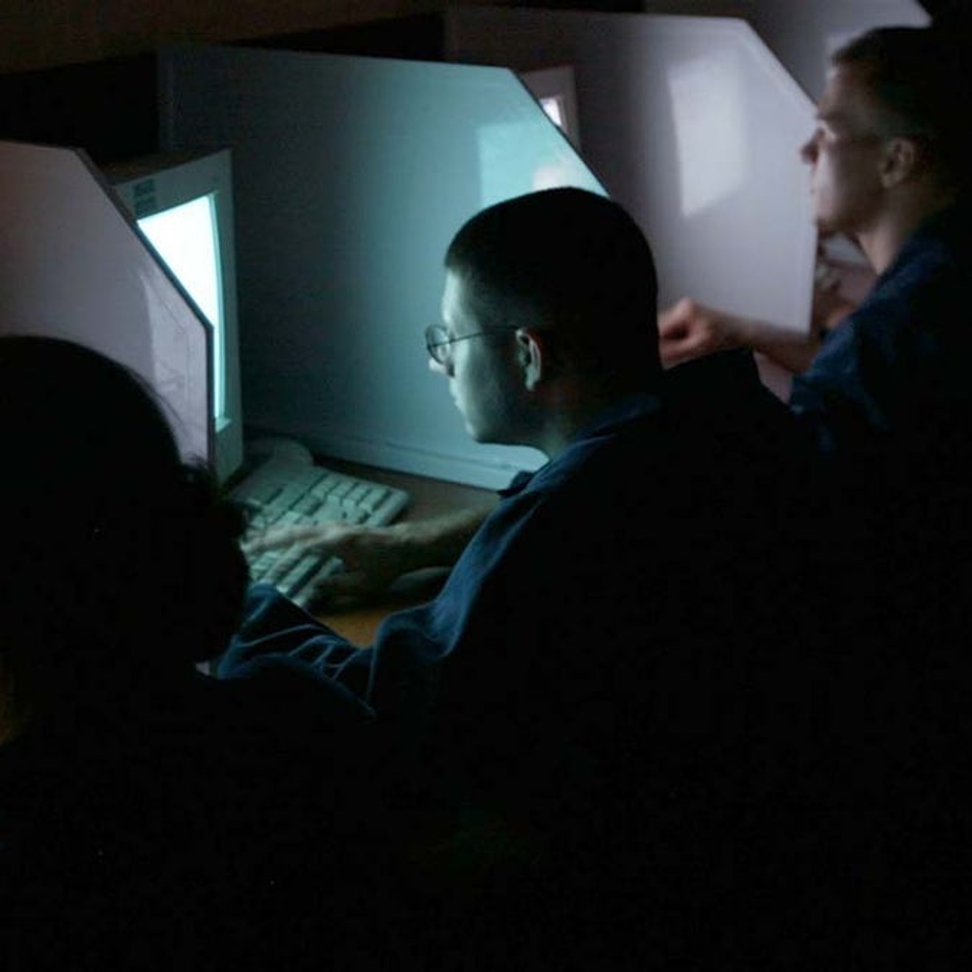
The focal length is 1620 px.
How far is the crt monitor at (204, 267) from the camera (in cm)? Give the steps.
Edges: (200, 154), (221, 477)
Physical size: about 37.7 cm
Size in the image = sqrt((221 - 200)^2 + (477 - 154)^2) = 324 px
Distance = focal length * physical size / size in the image = 1620 * 37.7 / 324 = 188.5 cm
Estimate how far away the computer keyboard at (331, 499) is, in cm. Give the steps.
Edges: (256, 444), (400, 518)
Physical size: about 20.0 cm
Size in the image = sqrt((400 - 256)^2 + (518 - 444)^2) = 162 px
Distance = focal length * physical size / size in the image = 1620 * 20.0 / 162 = 200.0 cm
